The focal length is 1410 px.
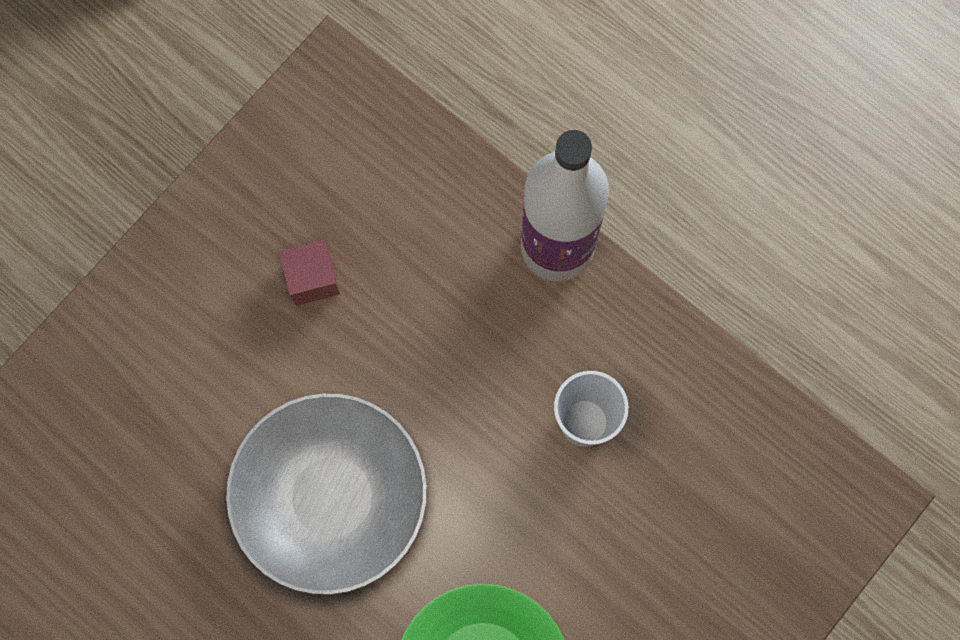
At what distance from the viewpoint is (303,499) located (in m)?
1.398

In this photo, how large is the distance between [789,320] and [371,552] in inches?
39.84

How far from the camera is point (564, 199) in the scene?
1233mm

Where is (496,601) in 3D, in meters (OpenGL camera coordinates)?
(0.016, -0.272, -1.365)

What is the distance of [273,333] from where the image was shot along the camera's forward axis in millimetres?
1439

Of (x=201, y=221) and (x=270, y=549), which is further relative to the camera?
(x=201, y=221)

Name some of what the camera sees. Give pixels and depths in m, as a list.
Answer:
- cup (590,408): 1.415 m
- bottle (563,209): 1.244 m

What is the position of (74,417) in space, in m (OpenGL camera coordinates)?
(-0.408, -0.098, -1.422)

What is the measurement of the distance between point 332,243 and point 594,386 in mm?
314

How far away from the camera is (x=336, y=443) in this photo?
1.408 meters

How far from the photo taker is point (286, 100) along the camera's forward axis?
4.903 feet

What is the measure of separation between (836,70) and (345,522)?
126.7cm

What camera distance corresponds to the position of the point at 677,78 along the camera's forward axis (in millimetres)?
2260

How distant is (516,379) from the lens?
4.680ft

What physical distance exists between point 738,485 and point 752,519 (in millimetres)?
36

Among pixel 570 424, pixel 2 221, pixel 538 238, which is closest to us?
pixel 538 238

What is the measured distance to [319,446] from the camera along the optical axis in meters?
1.408

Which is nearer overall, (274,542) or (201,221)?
(274,542)
